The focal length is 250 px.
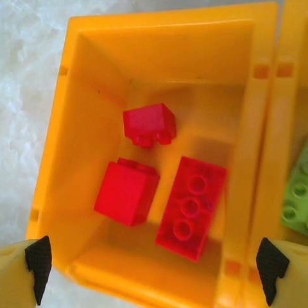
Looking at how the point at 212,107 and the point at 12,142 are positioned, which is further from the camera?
the point at 12,142

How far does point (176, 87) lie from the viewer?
20.7 cm

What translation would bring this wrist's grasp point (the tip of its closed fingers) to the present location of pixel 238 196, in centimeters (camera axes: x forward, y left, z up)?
(1.8, -3.7, 1.8)

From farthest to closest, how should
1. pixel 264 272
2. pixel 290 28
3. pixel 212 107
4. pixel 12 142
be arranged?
pixel 12 142 → pixel 212 107 → pixel 290 28 → pixel 264 272

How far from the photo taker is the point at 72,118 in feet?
0.523

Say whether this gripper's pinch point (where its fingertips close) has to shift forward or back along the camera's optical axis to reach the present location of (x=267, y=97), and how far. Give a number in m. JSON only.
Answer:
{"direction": "forward", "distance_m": 0.019}

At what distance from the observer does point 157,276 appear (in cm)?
16.6

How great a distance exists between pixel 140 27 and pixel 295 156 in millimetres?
129

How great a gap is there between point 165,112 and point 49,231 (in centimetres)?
11.1

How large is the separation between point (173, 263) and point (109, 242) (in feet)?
0.186

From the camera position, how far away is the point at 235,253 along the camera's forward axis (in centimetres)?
10.8

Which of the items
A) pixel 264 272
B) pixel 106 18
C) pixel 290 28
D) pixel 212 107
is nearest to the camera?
pixel 264 272

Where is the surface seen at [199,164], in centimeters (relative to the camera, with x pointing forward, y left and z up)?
(17.3, -3.1, -0.7)

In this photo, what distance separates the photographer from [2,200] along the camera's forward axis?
26.2 centimetres

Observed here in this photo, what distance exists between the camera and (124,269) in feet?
0.557

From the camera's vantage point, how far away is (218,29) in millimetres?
129

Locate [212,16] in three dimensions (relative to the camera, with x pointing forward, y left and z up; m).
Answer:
(0.126, -0.029, 0.069)

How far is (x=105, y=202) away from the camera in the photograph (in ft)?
0.593

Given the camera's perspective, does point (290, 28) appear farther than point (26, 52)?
No

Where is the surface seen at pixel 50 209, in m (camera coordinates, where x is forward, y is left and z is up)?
(0.153, 0.063, -0.034)

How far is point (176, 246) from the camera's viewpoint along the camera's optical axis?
17.1 cm

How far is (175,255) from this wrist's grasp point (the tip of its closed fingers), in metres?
0.108

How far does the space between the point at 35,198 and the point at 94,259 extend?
64 millimetres

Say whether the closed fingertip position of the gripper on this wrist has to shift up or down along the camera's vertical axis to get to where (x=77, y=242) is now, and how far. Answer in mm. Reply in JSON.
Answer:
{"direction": "down", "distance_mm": 27}

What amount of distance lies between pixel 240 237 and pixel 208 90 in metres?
0.125

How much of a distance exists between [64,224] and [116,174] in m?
0.048
